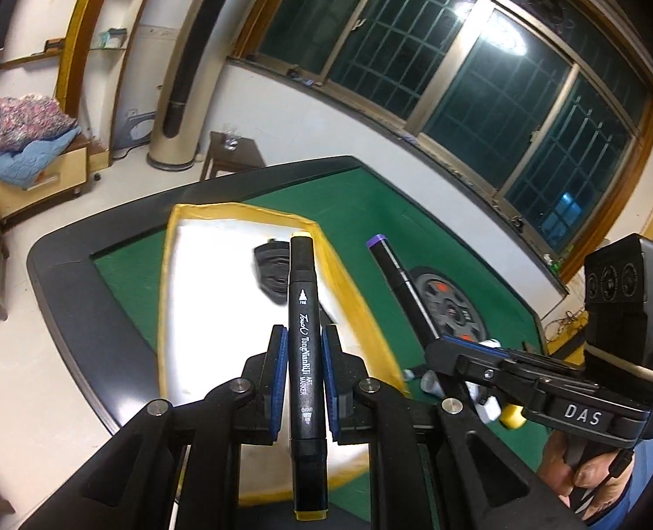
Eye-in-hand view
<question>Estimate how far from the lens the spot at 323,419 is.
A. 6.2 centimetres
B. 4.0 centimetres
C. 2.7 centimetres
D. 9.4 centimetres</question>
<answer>D.</answer>
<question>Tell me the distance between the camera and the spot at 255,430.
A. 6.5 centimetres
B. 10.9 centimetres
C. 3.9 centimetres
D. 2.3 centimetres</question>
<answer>A.</answer>
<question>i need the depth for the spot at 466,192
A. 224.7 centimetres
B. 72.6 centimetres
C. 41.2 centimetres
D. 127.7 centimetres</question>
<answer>D.</answer>
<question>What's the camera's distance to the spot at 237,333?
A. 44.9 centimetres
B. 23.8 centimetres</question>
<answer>B.</answer>
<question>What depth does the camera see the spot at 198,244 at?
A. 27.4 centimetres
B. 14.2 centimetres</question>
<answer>A.</answer>
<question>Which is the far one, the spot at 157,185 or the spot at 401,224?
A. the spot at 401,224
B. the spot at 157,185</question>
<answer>B.</answer>
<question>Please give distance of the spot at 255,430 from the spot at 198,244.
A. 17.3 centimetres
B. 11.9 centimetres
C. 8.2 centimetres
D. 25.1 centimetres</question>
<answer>D.</answer>
